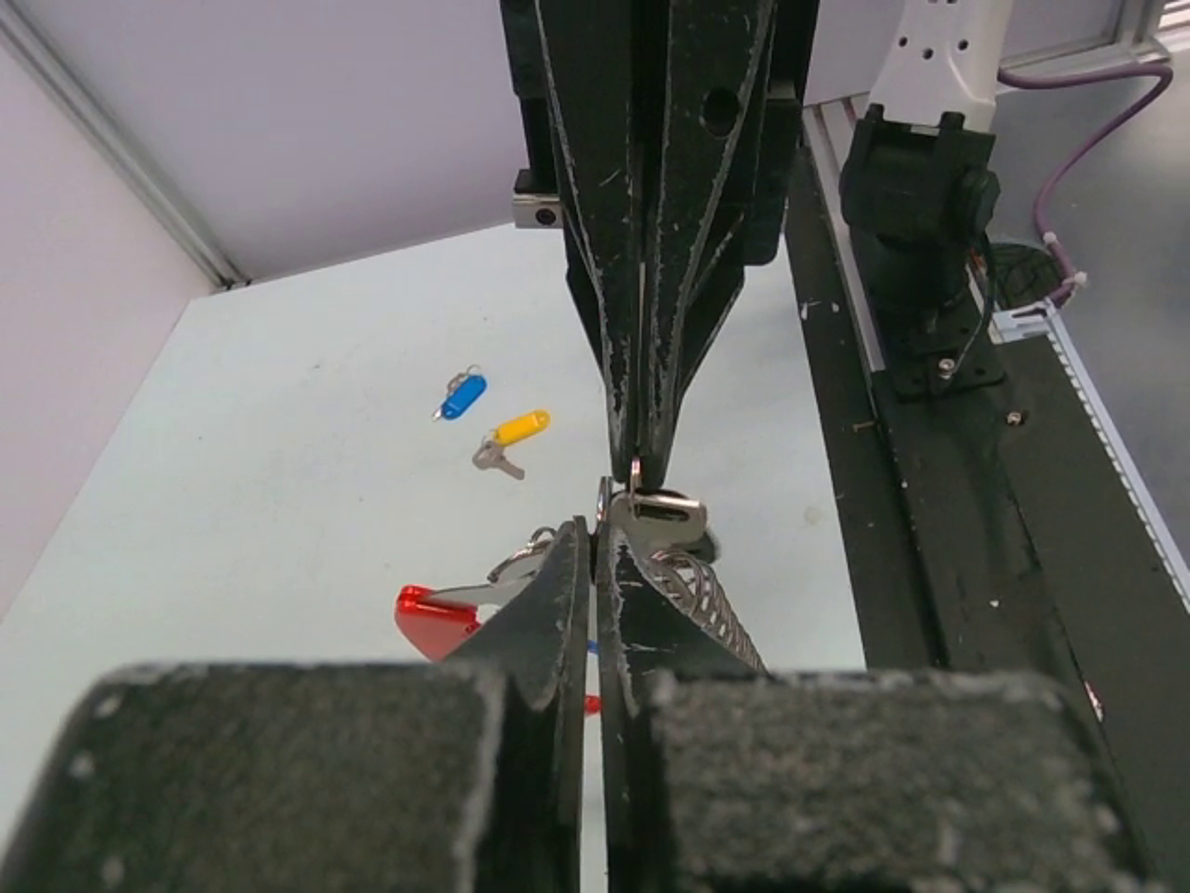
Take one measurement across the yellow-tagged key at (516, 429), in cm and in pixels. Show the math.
True size ≈ 5.0 cm
Opposite edges: (491, 440), (548, 417)
Apparent size = √((548 - 491)² + (440 - 417)²) = 61 px
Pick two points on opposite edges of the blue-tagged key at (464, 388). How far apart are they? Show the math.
True size ≈ 5.9 cm
Opposite edges: (434, 419), (481, 372)
Apparent size = √((481 - 434)² + (419 - 372)²) = 66 px
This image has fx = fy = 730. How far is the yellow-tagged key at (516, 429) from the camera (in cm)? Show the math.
Depth = focal length · true size / apparent size = 730 · 5.0 / 61 = 59.8 cm
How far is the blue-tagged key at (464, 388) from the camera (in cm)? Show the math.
Depth = focal length · true size / apparent size = 730 · 5.9 / 66 = 65.3 cm
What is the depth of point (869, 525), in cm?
45.5
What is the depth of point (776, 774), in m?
0.032
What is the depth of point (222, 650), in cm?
54.1
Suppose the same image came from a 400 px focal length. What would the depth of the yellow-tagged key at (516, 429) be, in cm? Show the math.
Depth = focal length · true size / apparent size = 400 · 5.0 / 61 = 32.8 cm
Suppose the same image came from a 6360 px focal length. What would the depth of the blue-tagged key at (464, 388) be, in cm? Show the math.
Depth = focal length · true size / apparent size = 6360 · 5.9 / 66 = 568.5 cm
